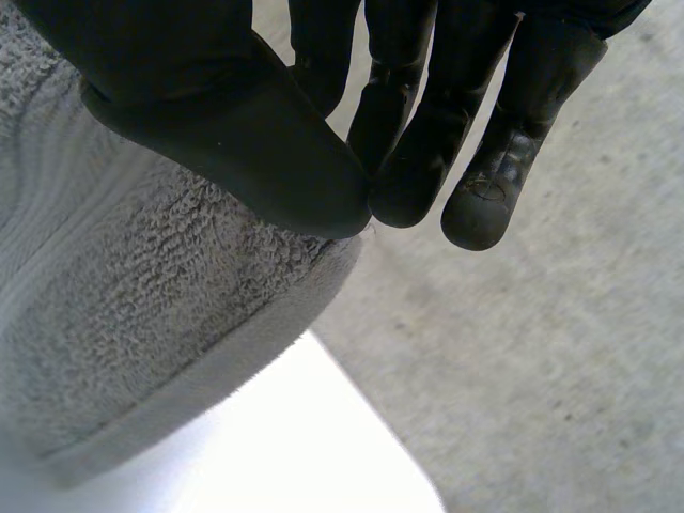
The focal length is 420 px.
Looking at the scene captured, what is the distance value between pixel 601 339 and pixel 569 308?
56mm

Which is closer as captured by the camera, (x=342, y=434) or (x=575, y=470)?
(x=342, y=434)

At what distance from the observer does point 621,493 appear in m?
0.552

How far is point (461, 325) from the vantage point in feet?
1.887

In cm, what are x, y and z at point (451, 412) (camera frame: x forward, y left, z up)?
(58.8, -15.9, -22.3)

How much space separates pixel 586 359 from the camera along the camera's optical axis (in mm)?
546

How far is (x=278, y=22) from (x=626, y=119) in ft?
1.541

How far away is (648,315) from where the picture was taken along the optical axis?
52.6cm

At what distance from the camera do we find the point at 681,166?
0.504 meters

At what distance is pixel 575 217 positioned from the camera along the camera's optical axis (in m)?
0.534

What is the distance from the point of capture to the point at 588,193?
528 mm

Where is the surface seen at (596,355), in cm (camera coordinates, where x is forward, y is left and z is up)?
(54.3, -33.6, -13.3)

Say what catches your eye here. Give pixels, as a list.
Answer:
- towel (119, 311)

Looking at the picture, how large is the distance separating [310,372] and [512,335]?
10.78 inches

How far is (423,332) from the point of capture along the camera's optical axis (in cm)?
58.6

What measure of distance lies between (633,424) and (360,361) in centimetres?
36.3

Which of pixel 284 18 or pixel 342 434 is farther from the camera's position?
pixel 284 18
